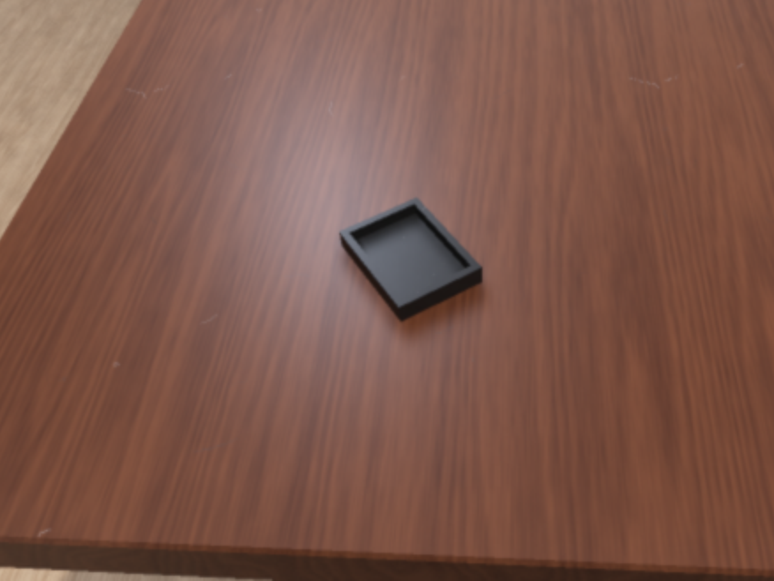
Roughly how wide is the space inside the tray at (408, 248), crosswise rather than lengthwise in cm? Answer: 4.4 centimetres
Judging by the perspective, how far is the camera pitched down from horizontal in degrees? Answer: 47 degrees
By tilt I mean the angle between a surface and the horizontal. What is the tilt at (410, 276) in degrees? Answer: 0 degrees
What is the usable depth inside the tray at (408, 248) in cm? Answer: 0.8 centimetres
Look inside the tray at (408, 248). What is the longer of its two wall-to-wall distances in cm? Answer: 6.3 centimetres
